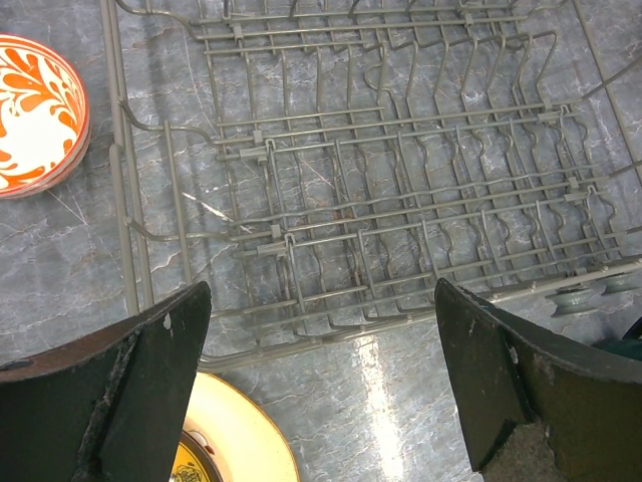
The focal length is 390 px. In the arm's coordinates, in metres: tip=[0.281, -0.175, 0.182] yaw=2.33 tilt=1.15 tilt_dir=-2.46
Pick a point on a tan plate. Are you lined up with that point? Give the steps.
Tan plate: pixel (248, 451)
Where the gripper would land, going straight down: (290, 320)
Gap right in the picture ≈ -0.027 m
Gap up in the picture ≈ -0.090 m
Picture right, in the arm's axes = (cos(yaw), sin(yaw)) = (cos(2.33), sin(2.33)) = (-0.688, 0.725)
Picture up, in the arm's axes = (-sin(yaw), cos(yaw)) = (-0.725, -0.688)
Move = gap right * picture right + gap up * picture up = -0.027 * (-0.688, 0.725) + (-0.090) * (-0.725, -0.688) = (0.084, 0.042) m
Target = tip + move = (0.281, -0.175) + (0.084, 0.042) = (0.365, -0.133) m
Length of the move = sqrt(0.084^2 + 0.042^2) = 0.094 m
Lined up (within 0.02 m)? 0.094 >= 0.02, so no
